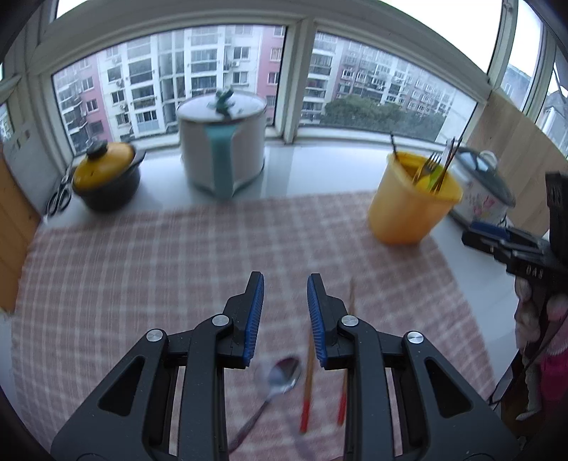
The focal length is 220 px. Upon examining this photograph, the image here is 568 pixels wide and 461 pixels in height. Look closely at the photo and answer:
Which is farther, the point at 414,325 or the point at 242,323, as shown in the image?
the point at 414,325

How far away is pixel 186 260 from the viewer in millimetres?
304

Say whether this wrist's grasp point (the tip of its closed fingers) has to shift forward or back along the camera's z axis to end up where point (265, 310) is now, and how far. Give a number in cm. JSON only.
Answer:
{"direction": "forward", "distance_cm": 14.4}

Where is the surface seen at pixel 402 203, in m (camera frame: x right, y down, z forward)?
(0.178, -0.031, 0.296)

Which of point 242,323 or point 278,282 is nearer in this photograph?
point 242,323

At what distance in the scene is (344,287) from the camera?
0.31 m

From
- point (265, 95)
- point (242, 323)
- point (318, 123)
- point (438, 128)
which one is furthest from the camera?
point (438, 128)

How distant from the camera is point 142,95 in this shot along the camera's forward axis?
389mm

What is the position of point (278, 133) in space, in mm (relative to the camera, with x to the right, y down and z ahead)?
(-18, -244, 553)

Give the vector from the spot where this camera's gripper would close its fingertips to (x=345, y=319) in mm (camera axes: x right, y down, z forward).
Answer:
(24, 3, -52)

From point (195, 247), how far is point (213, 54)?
432 millimetres

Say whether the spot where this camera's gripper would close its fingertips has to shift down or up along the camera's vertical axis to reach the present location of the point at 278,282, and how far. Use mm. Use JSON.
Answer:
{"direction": "down", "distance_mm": 48}

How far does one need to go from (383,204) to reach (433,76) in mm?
612

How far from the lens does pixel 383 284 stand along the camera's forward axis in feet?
1.05

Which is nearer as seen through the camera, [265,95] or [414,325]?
[414,325]

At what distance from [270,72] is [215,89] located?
0.14m

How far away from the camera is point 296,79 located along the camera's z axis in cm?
42.5

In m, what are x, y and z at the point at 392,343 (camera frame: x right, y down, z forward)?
(0.041, 0.045, 0.067)

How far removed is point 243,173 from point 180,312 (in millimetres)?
259

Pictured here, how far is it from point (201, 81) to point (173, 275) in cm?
44.2

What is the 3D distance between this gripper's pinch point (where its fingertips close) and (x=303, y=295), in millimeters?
179

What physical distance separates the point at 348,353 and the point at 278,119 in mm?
564

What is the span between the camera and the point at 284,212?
15.41 inches

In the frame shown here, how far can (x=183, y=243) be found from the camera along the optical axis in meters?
0.32

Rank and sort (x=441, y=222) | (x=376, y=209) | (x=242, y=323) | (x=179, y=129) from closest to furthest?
1. (x=242, y=323)
2. (x=179, y=129)
3. (x=376, y=209)
4. (x=441, y=222)

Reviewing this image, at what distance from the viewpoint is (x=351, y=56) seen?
439 mm

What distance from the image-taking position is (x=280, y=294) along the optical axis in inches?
11.50
